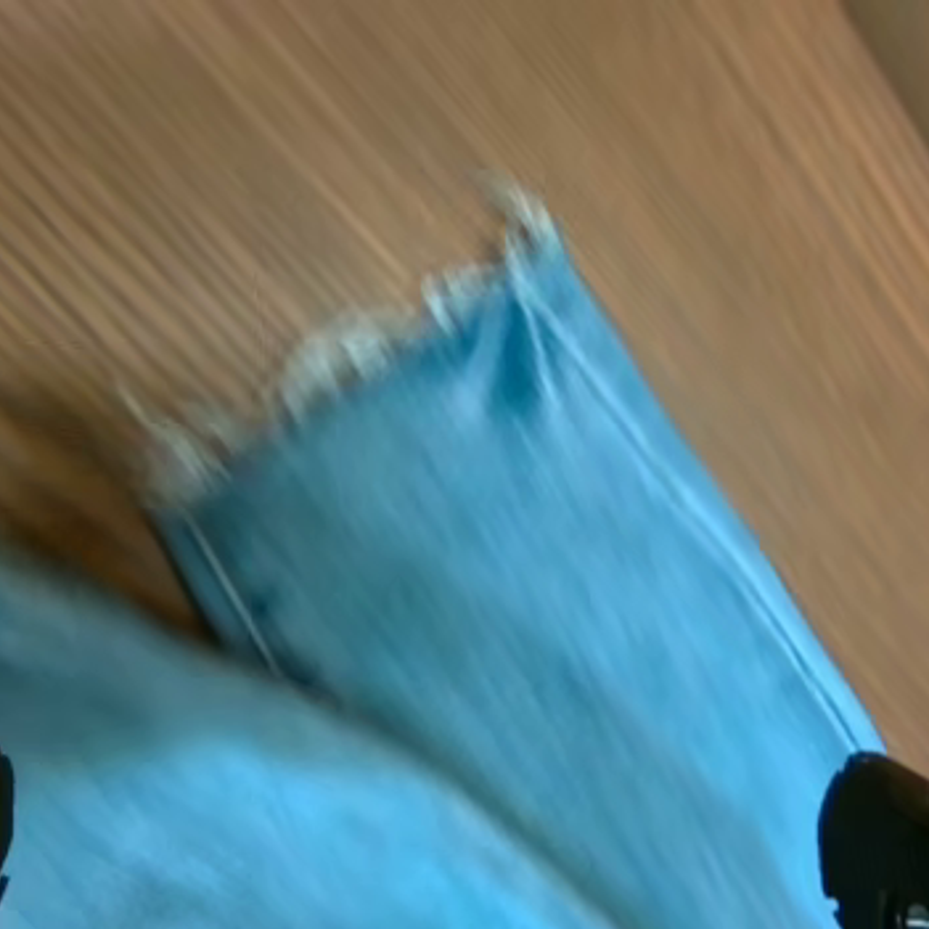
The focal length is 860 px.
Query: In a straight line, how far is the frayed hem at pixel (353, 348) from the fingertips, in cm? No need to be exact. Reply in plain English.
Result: The gap from the gripper tips to the frayed hem at pixel (353, 348) is around 14 cm.
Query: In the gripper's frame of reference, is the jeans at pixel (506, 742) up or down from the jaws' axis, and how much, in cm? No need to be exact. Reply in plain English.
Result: The up/down move of the end effector in its own frame that lines it up with the jeans at pixel (506, 742) is 10 cm down.
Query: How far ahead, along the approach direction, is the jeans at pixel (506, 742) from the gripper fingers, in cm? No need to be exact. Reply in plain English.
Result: The approach-axis offset between the TCP and the jeans at pixel (506, 742) is 11 cm.
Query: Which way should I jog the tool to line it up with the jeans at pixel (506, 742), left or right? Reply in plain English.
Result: With the gripper as reference, the jeans at pixel (506, 742) sits to the right.
